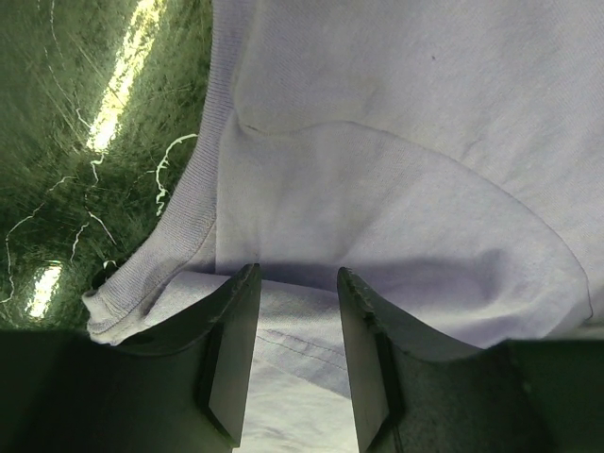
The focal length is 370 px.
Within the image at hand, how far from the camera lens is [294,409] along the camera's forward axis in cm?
24.6

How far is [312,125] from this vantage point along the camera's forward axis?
0.422 feet

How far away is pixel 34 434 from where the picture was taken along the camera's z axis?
0.031 m

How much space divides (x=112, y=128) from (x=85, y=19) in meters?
0.032

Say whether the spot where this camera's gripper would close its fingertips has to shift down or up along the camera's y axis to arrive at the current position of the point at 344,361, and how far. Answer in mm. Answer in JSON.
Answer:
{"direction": "down", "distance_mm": 55}

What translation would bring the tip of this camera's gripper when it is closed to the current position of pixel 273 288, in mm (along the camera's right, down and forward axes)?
(-12, 7, 17)

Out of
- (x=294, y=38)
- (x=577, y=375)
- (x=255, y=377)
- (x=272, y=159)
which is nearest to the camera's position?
(x=577, y=375)

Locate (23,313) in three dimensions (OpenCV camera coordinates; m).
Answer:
(-0.132, 0.039, 0.171)

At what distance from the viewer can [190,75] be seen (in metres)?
0.116

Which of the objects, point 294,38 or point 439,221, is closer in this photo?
point 294,38

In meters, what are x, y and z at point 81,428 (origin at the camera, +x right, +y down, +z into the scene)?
(-0.023, 0.020, 0.037)

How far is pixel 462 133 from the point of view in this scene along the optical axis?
134 millimetres

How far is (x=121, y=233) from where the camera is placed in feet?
0.489

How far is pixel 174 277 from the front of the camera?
0.160 meters

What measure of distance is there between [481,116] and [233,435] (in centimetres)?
13.0

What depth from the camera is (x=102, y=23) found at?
105mm

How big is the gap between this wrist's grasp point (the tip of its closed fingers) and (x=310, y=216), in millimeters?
25

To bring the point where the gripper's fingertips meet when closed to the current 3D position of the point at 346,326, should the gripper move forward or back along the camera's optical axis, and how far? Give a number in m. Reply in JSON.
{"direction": "back", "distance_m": 0.024}

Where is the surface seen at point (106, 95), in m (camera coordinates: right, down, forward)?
(-0.063, -0.043, 0.117)

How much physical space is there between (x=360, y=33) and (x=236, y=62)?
3.9 cm

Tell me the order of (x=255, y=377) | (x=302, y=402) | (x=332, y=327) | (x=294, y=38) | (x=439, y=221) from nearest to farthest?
(x=294, y=38) → (x=439, y=221) → (x=332, y=327) → (x=255, y=377) → (x=302, y=402)

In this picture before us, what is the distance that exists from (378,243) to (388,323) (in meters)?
0.075

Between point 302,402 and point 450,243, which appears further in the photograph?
point 302,402

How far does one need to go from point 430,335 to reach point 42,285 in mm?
165

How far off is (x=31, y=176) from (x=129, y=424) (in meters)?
0.121

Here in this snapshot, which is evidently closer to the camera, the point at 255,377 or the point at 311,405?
the point at 255,377

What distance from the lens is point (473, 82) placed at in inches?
4.84
